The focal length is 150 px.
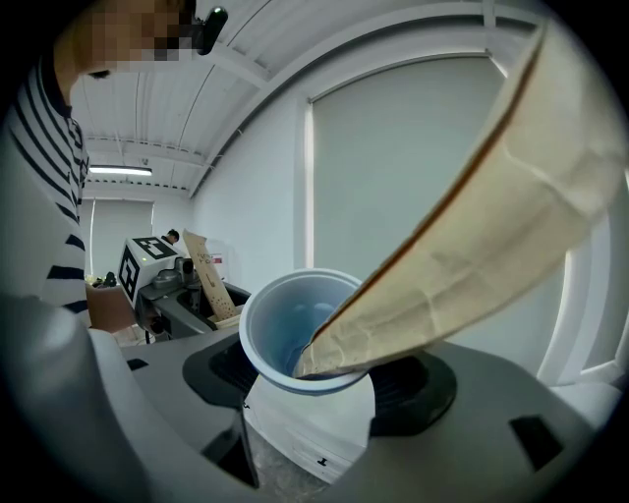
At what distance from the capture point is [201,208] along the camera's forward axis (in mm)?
2390

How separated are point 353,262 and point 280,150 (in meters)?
0.955

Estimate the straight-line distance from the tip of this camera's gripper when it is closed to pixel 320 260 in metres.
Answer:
0.855

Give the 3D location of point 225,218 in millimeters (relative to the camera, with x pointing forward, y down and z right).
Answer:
(1561, -378, -1049)

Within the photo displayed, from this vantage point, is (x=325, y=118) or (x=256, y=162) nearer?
(x=325, y=118)

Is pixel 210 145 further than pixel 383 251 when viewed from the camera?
Yes

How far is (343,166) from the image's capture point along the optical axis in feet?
2.797

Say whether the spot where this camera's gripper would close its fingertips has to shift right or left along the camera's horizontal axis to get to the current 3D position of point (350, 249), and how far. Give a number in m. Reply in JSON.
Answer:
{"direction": "right", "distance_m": 0.208}

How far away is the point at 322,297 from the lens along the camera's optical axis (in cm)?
9.4

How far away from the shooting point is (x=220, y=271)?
139.5cm

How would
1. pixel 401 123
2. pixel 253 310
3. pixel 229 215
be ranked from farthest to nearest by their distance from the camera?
pixel 229 215 → pixel 401 123 → pixel 253 310

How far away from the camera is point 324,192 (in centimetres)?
93.8

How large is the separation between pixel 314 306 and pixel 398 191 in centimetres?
79.1

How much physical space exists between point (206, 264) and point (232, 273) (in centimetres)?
148.2

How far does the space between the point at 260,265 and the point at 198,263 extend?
983 mm

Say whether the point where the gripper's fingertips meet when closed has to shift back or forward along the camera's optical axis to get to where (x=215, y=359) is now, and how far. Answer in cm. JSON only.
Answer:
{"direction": "back", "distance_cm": 5.8}

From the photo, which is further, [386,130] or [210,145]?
[210,145]

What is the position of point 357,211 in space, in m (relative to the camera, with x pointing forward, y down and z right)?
(0.807, -0.222, 0.237)

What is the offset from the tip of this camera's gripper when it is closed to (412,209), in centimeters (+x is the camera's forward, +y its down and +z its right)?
(52.7, -25.3, 47.8)

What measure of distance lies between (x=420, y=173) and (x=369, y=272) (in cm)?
57.8

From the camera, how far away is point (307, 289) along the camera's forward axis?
0.308 ft

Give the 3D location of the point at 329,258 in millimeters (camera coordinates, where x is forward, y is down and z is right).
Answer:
(918, 50, 90)

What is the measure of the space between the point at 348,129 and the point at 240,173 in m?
1.153

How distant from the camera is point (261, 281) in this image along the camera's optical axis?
109.9cm

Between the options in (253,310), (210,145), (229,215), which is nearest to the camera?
(253,310)

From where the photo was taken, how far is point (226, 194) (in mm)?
1582

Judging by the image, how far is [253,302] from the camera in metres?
0.076
